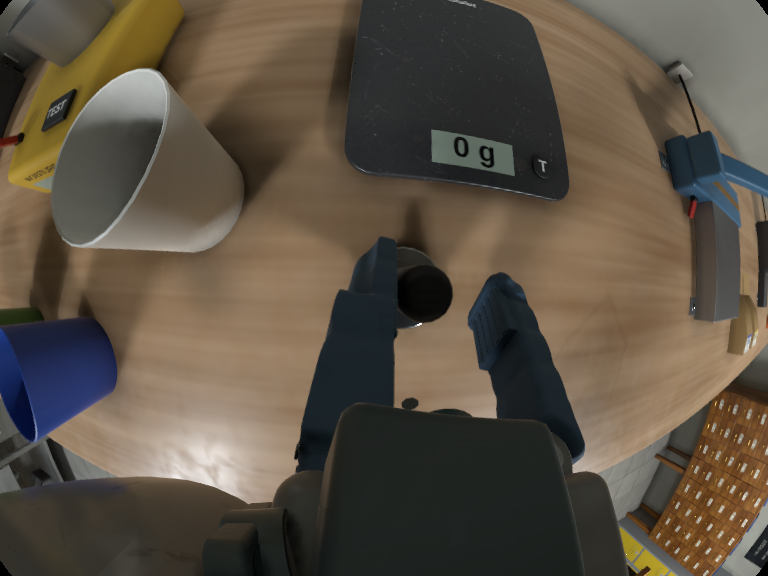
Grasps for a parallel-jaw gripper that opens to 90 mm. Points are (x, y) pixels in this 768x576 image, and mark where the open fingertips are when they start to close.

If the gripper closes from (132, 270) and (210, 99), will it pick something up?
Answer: Yes

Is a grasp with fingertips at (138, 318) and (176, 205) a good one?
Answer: No

